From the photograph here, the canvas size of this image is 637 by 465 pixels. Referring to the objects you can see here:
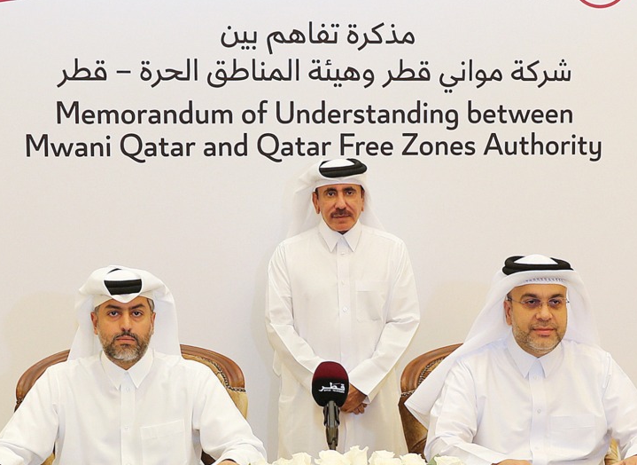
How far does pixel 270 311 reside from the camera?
476 centimetres

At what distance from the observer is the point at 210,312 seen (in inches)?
201

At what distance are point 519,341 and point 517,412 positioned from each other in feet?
0.77

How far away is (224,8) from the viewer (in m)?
5.08

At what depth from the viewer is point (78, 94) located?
5037 mm

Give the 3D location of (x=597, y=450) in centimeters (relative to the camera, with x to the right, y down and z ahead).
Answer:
(92, 72, 364)

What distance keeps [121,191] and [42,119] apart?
0.48 metres

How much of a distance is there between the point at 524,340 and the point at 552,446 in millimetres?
357

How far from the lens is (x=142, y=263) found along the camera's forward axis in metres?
5.08

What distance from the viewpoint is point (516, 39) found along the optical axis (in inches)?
203

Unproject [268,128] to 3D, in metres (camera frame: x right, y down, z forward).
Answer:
(-0.23, -0.48, 5.10)

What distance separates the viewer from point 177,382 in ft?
12.1

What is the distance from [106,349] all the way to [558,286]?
1.50 meters

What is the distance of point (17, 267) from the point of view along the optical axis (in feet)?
16.5

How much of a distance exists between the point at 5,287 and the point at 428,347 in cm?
195

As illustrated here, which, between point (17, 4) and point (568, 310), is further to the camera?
point (17, 4)

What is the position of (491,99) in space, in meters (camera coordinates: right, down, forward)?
(0.81, -0.62, 5.15)

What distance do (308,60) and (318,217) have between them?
0.76 metres

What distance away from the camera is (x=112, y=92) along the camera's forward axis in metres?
5.05
